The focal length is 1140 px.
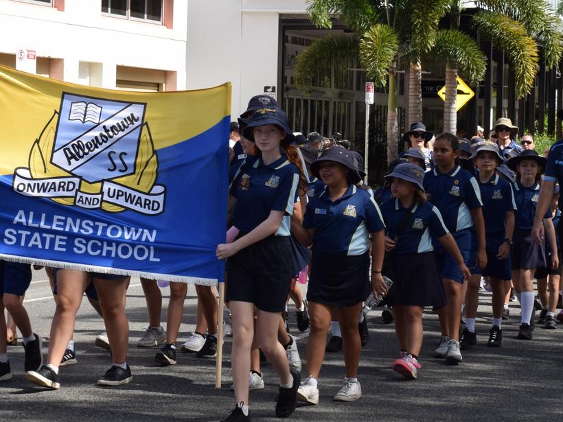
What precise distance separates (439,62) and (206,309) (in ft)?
74.4

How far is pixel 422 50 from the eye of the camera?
29588mm

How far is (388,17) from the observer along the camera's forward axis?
30.7 meters

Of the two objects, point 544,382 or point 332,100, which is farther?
point 332,100

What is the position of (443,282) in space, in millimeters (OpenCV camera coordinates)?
(1345, 591, 9428)

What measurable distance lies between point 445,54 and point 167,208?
23.1 meters

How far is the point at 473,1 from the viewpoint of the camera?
3203cm

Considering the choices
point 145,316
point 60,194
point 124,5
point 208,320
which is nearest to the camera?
point 60,194

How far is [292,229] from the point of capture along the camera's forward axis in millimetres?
7517

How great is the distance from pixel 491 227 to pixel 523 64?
20457 mm

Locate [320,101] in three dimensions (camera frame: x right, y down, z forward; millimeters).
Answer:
(1435, -4037, 42072)

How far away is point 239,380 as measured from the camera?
6.69 m

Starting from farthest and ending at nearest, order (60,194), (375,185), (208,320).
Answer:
1. (375,185)
2. (208,320)
3. (60,194)

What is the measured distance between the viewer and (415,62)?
30451mm

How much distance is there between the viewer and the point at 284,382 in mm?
7172

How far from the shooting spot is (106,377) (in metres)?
7.96

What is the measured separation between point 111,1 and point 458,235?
72.6 feet

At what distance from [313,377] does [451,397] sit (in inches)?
41.7

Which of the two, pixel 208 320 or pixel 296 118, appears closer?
pixel 208 320

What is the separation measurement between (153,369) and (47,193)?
1814mm

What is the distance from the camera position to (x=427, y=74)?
4563 centimetres

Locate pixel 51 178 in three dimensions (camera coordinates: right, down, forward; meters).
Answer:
(-1.54, -0.22, 7.62)

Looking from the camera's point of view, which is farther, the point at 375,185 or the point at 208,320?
the point at 375,185
